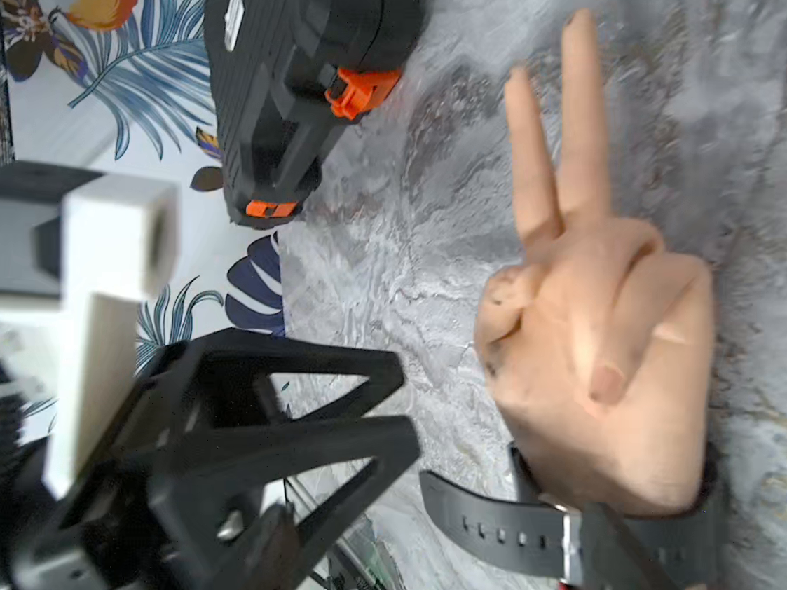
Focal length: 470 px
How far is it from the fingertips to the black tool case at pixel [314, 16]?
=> 281 millimetres
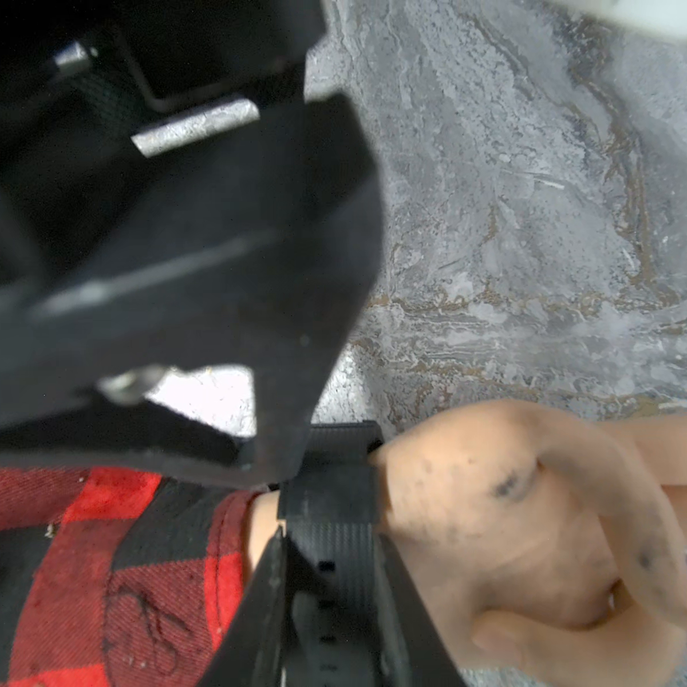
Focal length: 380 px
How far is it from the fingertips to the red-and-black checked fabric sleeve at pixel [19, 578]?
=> 117 millimetres
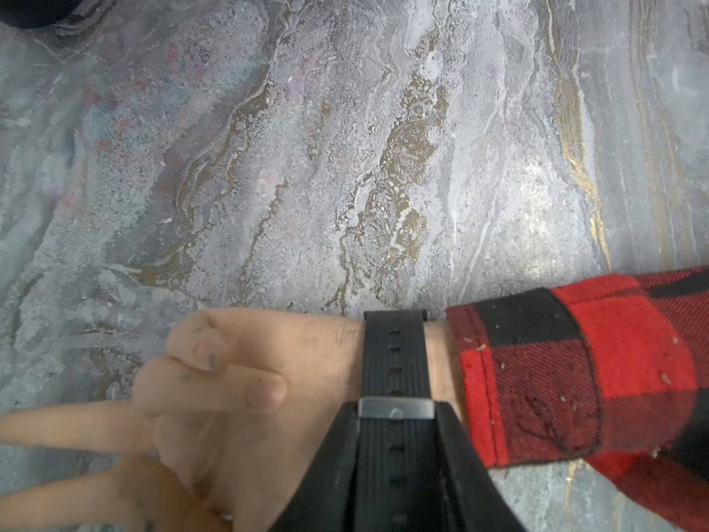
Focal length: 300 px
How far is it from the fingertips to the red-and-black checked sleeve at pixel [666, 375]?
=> 91 millimetres
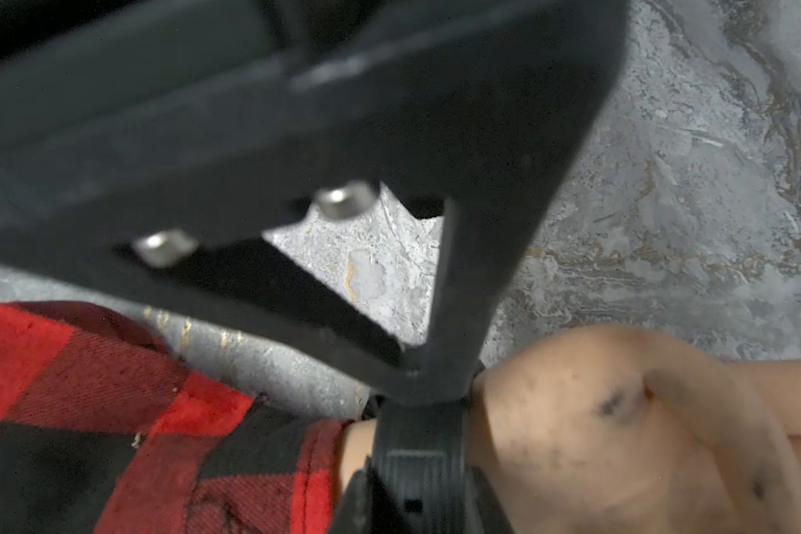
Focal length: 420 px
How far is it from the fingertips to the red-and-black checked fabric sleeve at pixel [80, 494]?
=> 125 millimetres
